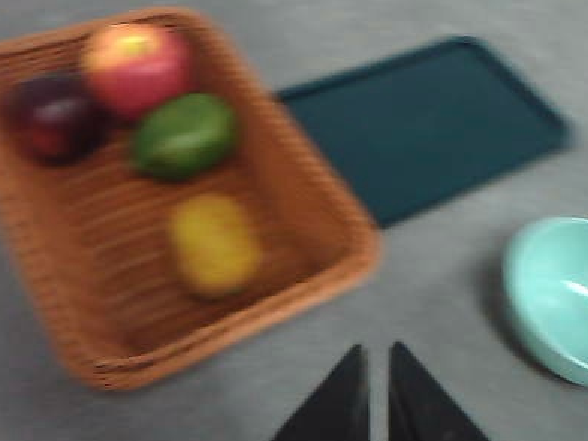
The camera's distance to the spot at (403, 8) comes out to 69.3 cm.
Straight-line distance, the spot at (78, 371) to the spot at (388, 316): 20.0 cm.
The spot at (259, 308) has a depth from the camera of 39.4 cm.
Relative to the camera, the spot at (78, 371) sits at a depth of 37.2 cm.
The depth at the spot at (139, 316) is 45.1 cm.
From the spot at (139, 316) to the spot at (169, 82) it is 17.1 cm.
